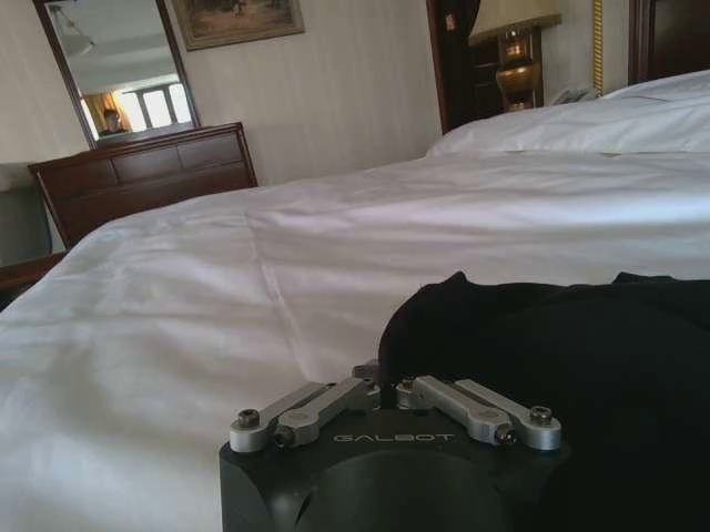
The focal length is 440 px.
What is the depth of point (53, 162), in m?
2.369
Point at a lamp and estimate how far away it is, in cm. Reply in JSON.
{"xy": [506, 21], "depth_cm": 202.7}
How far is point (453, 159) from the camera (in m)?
1.125
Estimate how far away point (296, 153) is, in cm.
323.6
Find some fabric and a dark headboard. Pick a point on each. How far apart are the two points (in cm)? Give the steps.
Fabric: at (193, 310), depth ~ 44.1 cm
Dark headboard: at (94, 187), depth ~ 245.9 cm
Difference across the image ~ 141.5 cm
Depth difference = 245.9 - 44.1 = 201.8 cm
Straight-line distance = sqrt(difference across the image**2 + depth difference**2) = sqrt(141.5**2 + 201.8**2) = 246.5 cm
